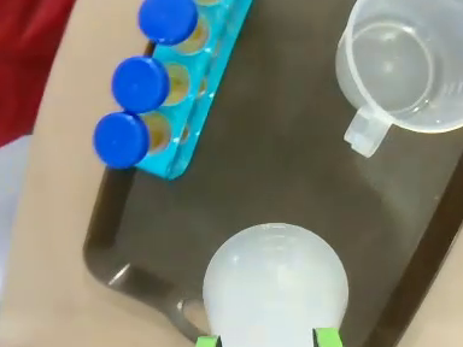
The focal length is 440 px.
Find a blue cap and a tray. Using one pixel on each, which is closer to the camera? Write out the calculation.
Blue cap: at (121, 140), depth ≈ 25.3 cm
Tray: at (273, 159), depth ≈ 35.4 cm
Comparison: 25.3 < 35.4
Answer: blue cap
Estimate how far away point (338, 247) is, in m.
0.367
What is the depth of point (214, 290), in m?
0.216
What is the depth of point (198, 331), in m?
0.379
